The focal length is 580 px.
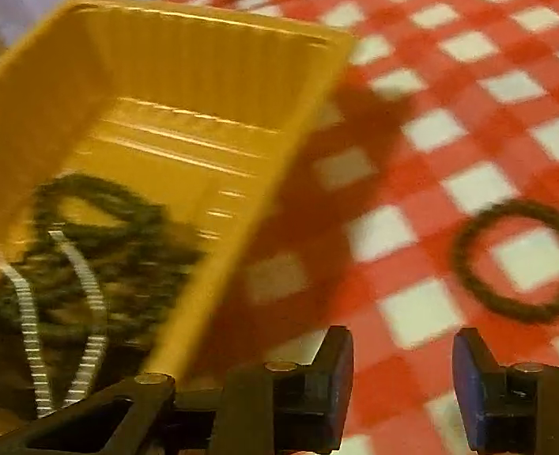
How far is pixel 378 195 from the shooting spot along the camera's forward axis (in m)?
0.30

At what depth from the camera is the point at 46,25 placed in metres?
0.35

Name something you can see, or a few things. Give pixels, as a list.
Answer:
- silver chain (99, 301)
- dark bead bracelet (521, 259)

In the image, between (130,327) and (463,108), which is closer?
(130,327)

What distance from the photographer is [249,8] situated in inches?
19.90

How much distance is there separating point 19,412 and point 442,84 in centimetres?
28.7

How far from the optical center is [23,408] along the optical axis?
229 millimetres

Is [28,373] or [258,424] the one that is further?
[28,373]

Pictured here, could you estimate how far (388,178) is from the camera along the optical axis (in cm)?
30.2

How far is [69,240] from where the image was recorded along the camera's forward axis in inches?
11.45

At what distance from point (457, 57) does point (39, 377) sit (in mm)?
294

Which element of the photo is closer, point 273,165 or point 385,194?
point 273,165

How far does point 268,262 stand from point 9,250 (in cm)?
16.3

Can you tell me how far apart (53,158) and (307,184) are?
17.2 cm

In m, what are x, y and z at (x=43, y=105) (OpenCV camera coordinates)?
(-0.156, -0.076, 0.360)

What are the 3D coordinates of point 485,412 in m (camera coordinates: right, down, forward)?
(0.032, 0.030, 0.089)

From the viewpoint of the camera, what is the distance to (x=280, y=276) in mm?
283

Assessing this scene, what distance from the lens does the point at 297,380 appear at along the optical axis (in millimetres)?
97
